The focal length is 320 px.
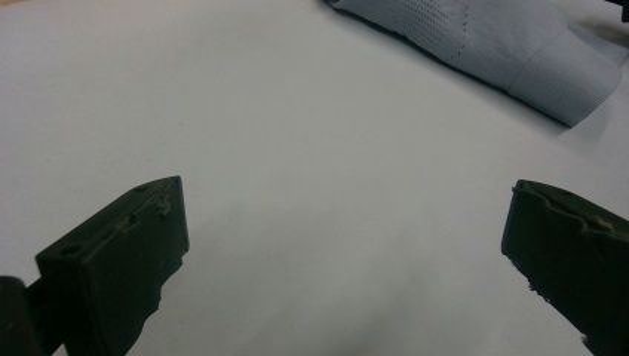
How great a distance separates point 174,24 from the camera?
11.26 inches

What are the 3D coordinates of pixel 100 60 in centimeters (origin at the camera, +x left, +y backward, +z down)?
(16.1, -24.0, -8.9)

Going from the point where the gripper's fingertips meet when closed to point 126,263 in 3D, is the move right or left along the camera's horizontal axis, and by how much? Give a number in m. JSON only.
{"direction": "left", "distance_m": 0.048}

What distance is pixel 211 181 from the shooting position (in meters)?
0.178

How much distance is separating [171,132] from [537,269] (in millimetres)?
194

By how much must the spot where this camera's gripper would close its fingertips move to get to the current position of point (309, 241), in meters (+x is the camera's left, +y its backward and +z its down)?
(0.012, -0.046, 0.024)

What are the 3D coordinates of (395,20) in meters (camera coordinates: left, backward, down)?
(-0.074, -0.293, -0.145)

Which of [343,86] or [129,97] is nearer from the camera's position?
[129,97]

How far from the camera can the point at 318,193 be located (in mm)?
179

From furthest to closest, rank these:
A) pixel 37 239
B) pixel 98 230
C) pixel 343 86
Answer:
1. pixel 343 86
2. pixel 37 239
3. pixel 98 230

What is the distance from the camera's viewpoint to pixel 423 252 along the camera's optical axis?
0.529ft

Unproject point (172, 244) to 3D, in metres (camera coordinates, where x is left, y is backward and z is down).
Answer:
(0.037, -0.083, 0.017)

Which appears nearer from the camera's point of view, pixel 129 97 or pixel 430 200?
pixel 430 200

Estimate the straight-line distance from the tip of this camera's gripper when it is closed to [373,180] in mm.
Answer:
80

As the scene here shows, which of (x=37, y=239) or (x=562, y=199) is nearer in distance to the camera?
(x=562, y=199)

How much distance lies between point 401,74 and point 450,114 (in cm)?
5.6

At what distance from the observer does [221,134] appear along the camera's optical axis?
0.202 meters

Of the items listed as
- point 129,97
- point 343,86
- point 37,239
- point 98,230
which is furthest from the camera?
point 343,86

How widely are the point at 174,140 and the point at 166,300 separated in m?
0.098

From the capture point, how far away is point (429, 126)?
0.743 feet

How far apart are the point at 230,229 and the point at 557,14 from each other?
0.961 feet

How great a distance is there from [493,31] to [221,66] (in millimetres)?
216

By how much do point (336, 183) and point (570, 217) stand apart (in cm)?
12.5

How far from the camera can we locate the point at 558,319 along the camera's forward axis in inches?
5.73

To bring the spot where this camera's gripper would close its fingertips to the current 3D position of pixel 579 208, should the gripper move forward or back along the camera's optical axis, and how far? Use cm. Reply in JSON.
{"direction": "back", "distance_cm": 4.3}

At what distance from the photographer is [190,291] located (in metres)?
0.138

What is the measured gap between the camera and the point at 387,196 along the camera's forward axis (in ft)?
0.599
